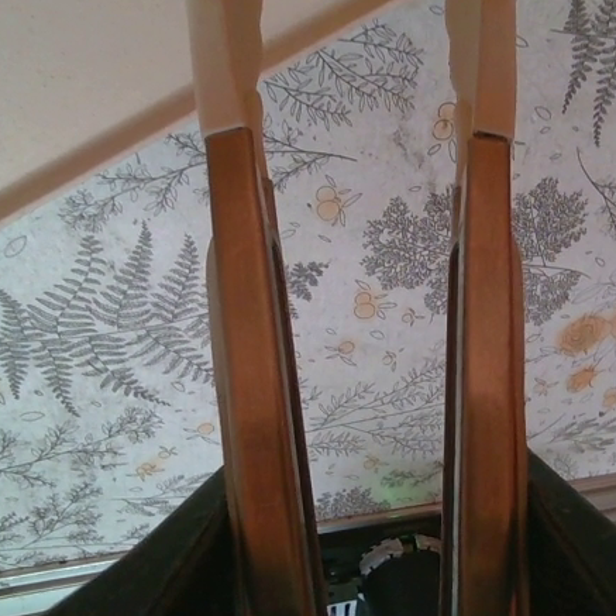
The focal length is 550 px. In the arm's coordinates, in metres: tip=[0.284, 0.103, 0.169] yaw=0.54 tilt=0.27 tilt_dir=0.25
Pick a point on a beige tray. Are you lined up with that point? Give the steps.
Beige tray: pixel (52, 51)
Spot straight below the gripper: (276, 174)
Error right in the picture ≈ -0.070 m
Error up in the picture ≈ 0.054 m
Picture right, in the arm's axes = (cos(yaw), sin(yaw)) = (cos(0.54), sin(0.54)) = (0.858, 0.514)
Picture up, in the arm's axes = (-sin(yaw), cos(yaw)) = (-0.514, 0.858)
Move = error right · picture right + error up · picture up = -0.070 · (0.858, 0.514) + 0.054 · (-0.514, 0.858) = (-0.088, 0.010) m
Target = tip + move = (0.284, 0.103) + (-0.088, 0.010) = (0.196, 0.113) m
Length of the move = √((-0.088)² + 0.010²) = 0.089 m
Lined up (within 0.02 m)? 0.089 ≥ 0.02, so no
